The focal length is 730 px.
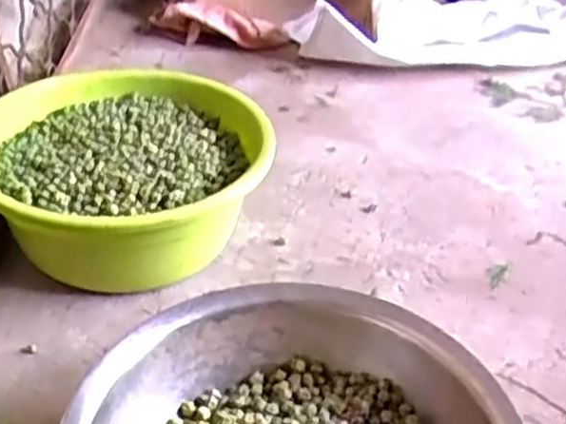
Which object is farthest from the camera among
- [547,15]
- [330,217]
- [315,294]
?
[547,15]

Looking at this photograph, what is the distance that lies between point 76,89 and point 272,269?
0.441 meters

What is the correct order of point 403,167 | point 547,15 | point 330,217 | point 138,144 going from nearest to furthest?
point 138,144
point 330,217
point 403,167
point 547,15

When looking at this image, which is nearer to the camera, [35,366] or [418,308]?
[35,366]

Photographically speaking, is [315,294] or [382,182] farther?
[382,182]

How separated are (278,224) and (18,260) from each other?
16.21 inches

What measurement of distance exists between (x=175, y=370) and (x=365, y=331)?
0.744 feet

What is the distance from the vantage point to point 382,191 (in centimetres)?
129.2

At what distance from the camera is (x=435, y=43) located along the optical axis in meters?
1.808

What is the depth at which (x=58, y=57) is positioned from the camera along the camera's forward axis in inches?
64.68

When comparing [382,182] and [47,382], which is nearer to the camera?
[47,382]

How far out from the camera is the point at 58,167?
40.42 inches

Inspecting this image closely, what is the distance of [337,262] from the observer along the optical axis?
3.744ft

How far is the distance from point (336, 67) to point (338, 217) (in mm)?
563

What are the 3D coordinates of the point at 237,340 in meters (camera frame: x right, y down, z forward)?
(-0.055, 0.156, 0.877)

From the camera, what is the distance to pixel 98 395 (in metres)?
0.730

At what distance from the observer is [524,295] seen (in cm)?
110.7

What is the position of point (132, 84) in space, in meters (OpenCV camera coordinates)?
(-0.254, -0.216, 1.219)

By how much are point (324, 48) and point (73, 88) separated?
28.17 inches

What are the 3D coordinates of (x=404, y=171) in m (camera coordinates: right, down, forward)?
(0.226, -0.075, 1.355)

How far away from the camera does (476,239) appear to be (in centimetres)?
120.8

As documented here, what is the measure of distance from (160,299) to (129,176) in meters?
0.180

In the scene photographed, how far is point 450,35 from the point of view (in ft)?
5.973
